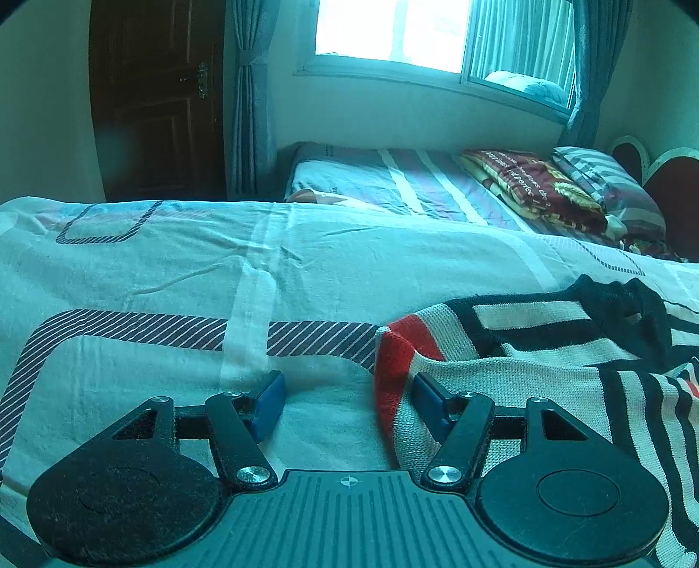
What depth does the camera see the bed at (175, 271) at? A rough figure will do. 19 centimeters
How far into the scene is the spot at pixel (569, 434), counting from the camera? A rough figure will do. 7 centimeters
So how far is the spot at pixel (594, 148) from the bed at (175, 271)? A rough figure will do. 235 centimeters
